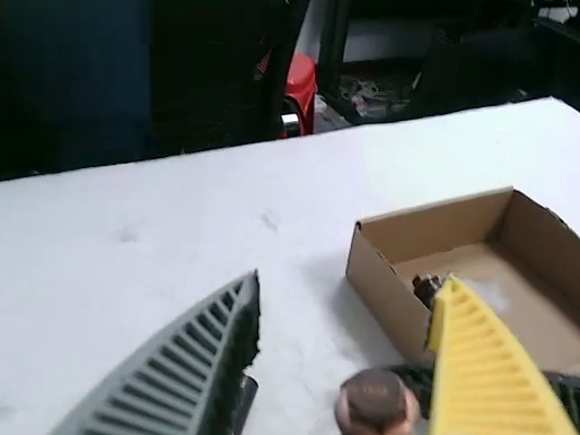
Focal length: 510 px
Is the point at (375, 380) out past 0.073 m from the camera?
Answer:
yes
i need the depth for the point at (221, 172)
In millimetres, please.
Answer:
Roughly 484 mm from the viewpoint.
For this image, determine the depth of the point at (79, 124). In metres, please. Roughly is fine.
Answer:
The camera is 0.48 m from the point at (79, 124).
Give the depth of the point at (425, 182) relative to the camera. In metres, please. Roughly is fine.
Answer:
Maybe 0.50 m.
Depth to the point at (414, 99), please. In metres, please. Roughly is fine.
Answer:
The camera is 2.45 m from the point at (414, 99).
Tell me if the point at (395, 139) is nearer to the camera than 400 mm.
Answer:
no
